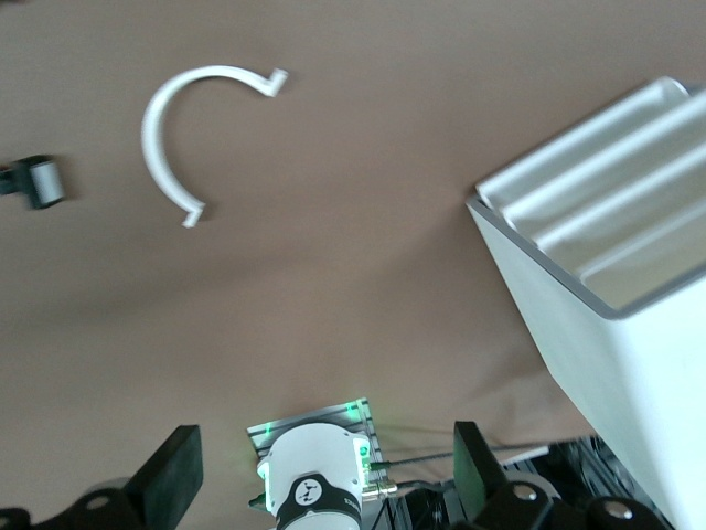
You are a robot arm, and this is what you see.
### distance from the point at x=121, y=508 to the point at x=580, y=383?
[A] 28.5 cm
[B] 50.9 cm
[B]

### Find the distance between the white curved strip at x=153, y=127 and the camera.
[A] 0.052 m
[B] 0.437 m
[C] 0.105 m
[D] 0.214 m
[B]

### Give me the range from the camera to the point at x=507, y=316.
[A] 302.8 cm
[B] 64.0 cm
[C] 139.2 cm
[B]

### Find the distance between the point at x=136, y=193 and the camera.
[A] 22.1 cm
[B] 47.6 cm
[B]

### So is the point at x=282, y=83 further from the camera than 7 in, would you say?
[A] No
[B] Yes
[B]

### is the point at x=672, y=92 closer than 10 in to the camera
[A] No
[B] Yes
[A]

